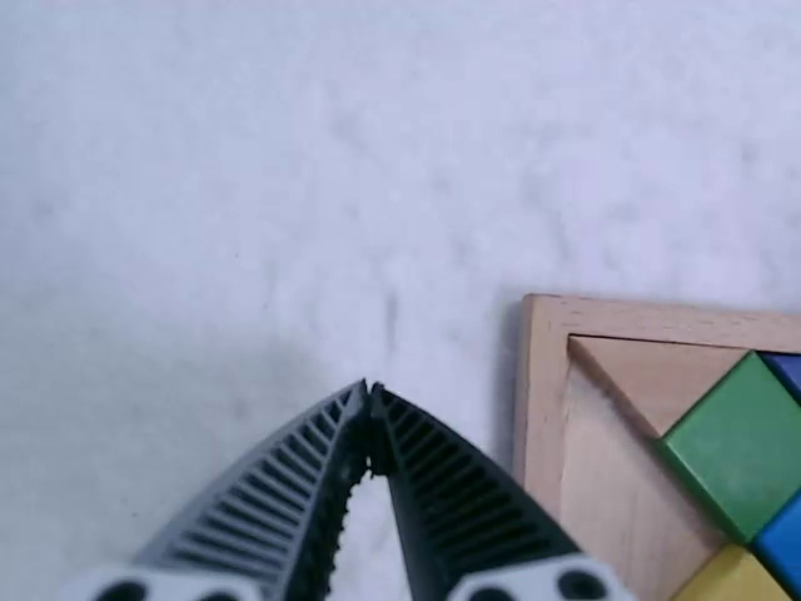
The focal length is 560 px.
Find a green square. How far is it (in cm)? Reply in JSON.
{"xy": [732, 450], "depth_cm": 14.1}
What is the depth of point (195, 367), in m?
0.14
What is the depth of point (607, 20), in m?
0.16
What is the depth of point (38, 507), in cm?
13.2
